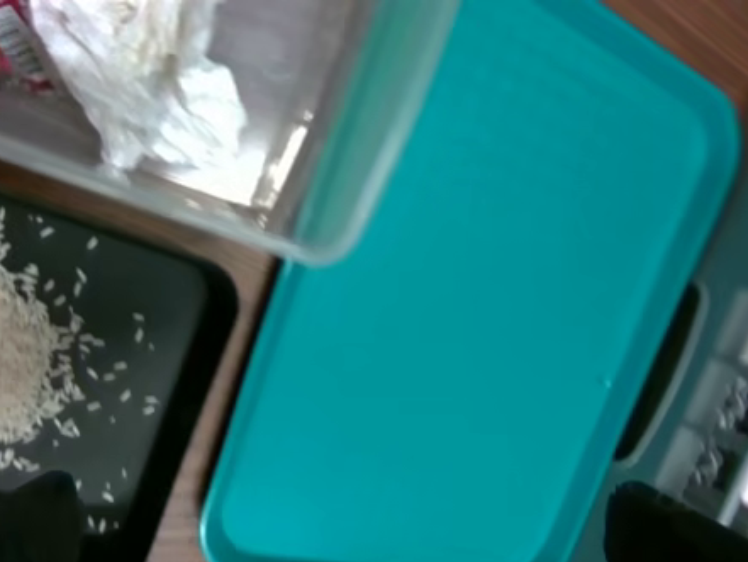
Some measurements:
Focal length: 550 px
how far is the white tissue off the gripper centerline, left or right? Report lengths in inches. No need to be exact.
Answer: Something like 3 inches left.
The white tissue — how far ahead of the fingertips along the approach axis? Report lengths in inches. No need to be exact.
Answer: Approximately 7 inches.
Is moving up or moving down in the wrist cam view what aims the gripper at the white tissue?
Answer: Up, as the camera sees it.
